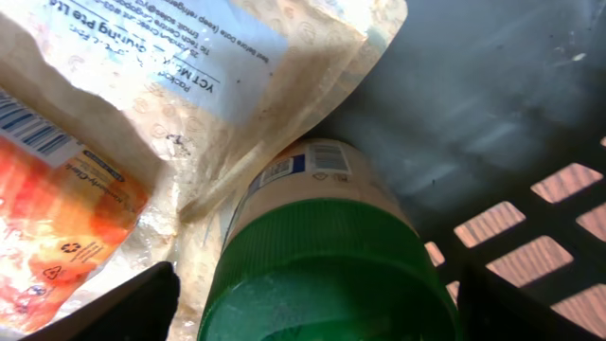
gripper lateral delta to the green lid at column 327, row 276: right: 0.006 meters
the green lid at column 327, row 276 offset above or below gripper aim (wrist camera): up: 0.025 meters
